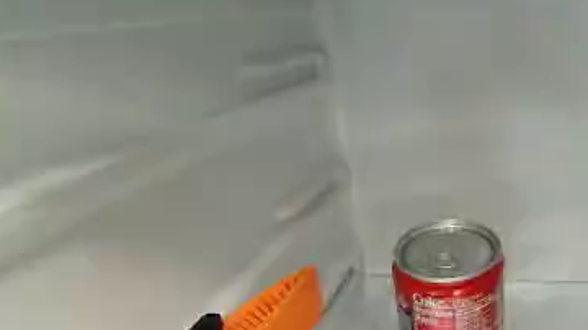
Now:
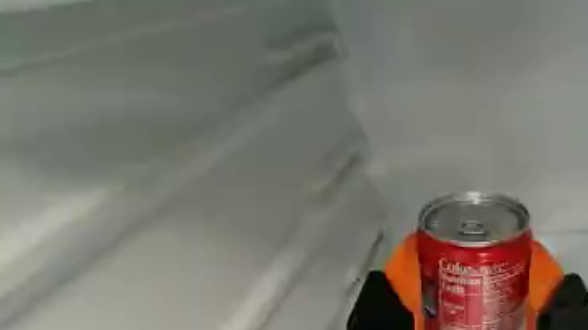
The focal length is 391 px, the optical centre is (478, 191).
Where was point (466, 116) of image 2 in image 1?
[452, 152]
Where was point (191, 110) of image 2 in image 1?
[138, 119]
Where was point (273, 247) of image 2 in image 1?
[219, 279]
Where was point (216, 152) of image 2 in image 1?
[162, 168]
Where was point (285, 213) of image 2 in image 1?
[239, 240]
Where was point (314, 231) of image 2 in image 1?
[273, 262]
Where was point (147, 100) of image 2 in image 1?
[84, 103]
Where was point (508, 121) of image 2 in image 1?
[496, 160]
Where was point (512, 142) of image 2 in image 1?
[498, 183]
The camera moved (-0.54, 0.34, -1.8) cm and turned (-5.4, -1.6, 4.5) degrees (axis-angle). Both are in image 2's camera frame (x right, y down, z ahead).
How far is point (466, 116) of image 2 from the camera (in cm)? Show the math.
Match in image 1: (452, 152)
Lens distortion: small
Corrected for the turn = (452, 152) rotated by (5.4, 1.6, -4.5) degrees = (458, 116)
Disparity in x = 458 - 466 = -8 px, too small to triangulate
Depth: about 33.4 cm
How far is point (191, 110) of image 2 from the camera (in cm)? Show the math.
Match in image 1: (138, 119)
Lens distortion: small
Corrected for the turn = (138, 119) rotated by (5.4, 1.6, -4.5) degrees = (145, 109)
Disparity in x = 145 - 191 = -46 px
Pixels from centre = 145 - 478 = -333 px
Depth = (focal length * move right - pixels from centre * move ahead) / disparity = (391 * (-0.54) - (-333) * (-1.8)) / (-46) = (-211.14 - 599.4) / (-46) = -810.54 / (-46) = 17.6 cm
